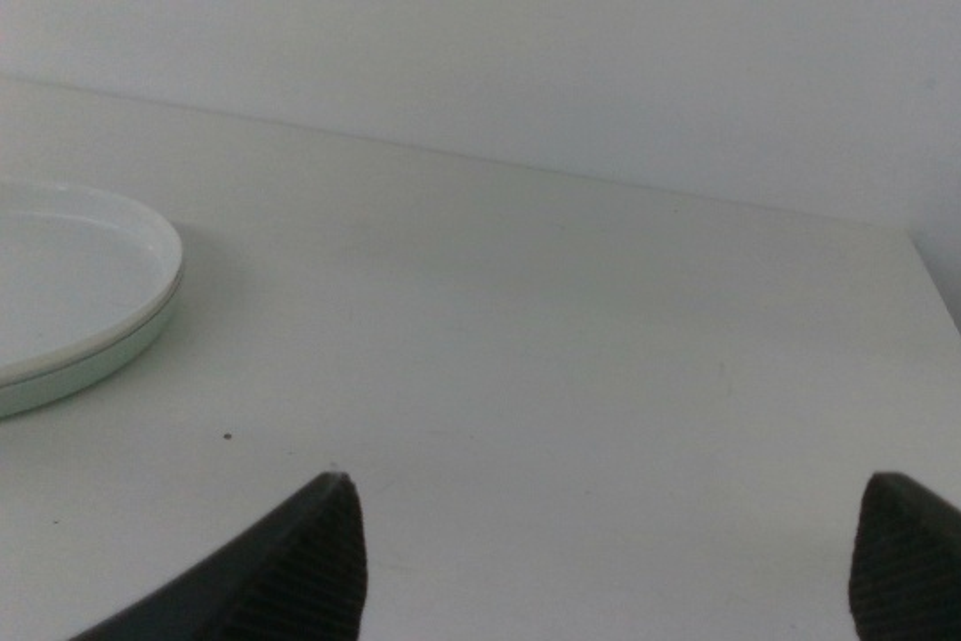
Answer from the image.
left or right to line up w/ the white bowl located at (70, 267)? left
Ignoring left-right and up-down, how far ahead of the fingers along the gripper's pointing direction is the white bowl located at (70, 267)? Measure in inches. 11.8 inches
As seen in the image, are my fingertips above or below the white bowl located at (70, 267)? below
